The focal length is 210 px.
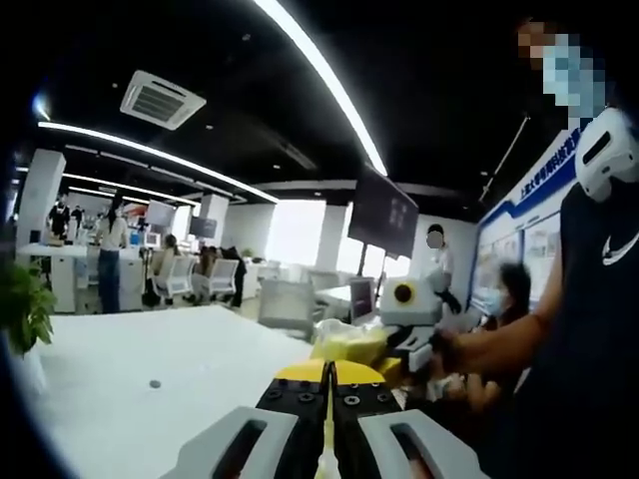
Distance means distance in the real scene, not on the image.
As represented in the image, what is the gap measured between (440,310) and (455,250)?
4.363 metres

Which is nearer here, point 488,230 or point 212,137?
point 212,137

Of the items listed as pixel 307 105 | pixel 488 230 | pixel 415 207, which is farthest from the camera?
pixel 488 230

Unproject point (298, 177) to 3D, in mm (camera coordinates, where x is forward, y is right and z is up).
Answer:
(4284, -708, 1807)

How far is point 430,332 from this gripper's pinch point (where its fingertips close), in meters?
0.150

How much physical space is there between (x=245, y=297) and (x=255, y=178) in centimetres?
274.7

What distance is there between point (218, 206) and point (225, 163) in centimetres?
241.0

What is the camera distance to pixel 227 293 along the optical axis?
306.2 cm

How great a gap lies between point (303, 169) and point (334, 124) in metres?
1.660

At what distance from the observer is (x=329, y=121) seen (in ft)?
7.528

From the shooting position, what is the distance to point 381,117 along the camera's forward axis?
197.2 centimetres

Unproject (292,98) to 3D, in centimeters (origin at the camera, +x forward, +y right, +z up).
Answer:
(185.4, -44.3, 185.4)

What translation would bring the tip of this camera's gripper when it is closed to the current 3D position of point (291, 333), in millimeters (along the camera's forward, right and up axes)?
(1449, -309, -522)

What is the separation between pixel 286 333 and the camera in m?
1.562

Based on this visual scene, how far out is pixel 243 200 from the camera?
579.4 cm

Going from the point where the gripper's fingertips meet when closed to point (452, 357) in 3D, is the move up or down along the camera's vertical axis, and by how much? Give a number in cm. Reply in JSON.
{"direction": "down", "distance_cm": 9.5}

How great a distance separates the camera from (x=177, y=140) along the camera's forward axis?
8.009ft

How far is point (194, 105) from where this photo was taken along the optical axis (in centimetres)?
130.9

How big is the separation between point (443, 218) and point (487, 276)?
72.44 inches

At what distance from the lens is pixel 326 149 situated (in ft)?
9.993

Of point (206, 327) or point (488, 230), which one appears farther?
point (488, 230)

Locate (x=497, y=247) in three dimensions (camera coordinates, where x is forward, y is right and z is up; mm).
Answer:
(2378, 2438, 188)

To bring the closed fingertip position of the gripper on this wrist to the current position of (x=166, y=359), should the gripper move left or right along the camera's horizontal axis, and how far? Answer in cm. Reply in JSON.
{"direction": "left", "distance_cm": 54.6}

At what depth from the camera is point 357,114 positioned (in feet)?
5.197

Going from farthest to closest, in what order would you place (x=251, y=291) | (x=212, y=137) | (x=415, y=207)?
(x=251, y=291) → (x=212, y=137) → (x=415, y=207)

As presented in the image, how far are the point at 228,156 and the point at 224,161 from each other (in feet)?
0.933

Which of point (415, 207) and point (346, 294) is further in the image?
point (346, 294)
